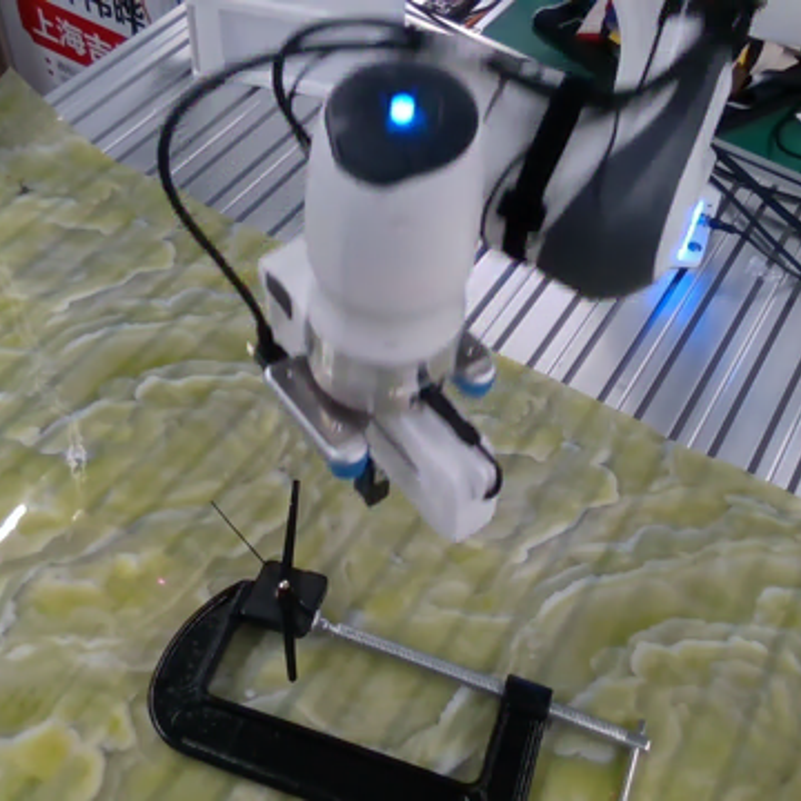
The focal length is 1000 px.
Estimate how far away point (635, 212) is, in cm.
49.7
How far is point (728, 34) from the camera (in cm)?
51.2
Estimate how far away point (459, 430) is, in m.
0.559
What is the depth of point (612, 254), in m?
0.508
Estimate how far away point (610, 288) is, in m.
0.530
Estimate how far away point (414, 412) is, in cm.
58.2
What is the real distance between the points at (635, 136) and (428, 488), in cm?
22.9
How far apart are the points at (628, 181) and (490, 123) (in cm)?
7.7
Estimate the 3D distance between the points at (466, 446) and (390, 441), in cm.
7.1
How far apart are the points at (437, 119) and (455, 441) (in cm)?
18.4
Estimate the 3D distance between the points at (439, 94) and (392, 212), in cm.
6.0
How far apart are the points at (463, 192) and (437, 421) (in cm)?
15.2
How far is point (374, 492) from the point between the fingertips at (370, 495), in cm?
2.4
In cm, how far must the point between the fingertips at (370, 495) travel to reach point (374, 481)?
4.9
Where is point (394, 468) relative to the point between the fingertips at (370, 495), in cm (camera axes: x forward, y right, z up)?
-11.5, 2.7, 2.7
